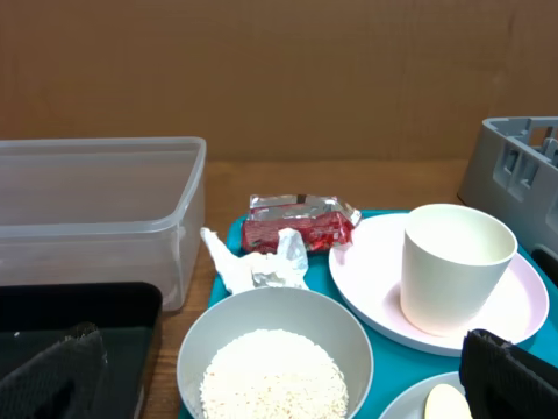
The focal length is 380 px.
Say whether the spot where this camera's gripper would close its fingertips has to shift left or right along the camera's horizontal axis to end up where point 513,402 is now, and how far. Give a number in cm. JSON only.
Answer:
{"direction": "right", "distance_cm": 4.7}

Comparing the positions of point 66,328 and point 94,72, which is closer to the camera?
point 66,328

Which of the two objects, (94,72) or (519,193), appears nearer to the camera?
(519,193)

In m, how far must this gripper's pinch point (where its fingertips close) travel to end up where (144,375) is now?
0.192

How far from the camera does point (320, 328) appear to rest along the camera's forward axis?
0.278 meters

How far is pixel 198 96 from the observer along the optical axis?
0.578 m

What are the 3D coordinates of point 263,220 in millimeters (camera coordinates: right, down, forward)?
(-16, 11, 376)

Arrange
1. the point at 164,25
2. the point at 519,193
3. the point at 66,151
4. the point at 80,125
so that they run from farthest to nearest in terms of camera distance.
the point at 80,125, the point at 164,25, the point at 66,151, the point at 519,193

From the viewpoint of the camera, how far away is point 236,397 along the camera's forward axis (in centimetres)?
24.3

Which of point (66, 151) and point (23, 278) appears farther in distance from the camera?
point (66, 151)

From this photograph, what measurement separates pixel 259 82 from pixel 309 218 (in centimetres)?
28.7

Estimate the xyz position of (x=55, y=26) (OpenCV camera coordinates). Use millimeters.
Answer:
(-316, -259, 533)

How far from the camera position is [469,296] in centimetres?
26.0

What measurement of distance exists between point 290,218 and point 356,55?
30.8cm

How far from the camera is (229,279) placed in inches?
12.89

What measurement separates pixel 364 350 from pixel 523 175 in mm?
274

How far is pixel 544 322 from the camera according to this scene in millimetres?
312

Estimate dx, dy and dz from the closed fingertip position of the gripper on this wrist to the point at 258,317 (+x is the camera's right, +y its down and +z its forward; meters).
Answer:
(-0.016, 0.048, 0.192)

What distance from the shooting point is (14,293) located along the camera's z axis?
29.4 centimetres

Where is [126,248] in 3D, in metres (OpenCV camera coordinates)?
(-0.113, 0.029, 0.280)

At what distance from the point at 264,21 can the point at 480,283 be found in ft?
1.454

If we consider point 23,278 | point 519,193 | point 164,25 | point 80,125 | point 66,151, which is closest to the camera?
point 23,278

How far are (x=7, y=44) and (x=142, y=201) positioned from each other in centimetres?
34.0

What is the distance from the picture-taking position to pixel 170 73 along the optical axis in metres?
0.562

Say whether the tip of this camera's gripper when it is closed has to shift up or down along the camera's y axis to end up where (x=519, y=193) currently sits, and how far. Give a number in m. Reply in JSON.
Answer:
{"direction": "up", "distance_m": 0.050}

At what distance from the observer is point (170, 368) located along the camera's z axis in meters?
0.283

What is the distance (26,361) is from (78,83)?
60.3 centimetres
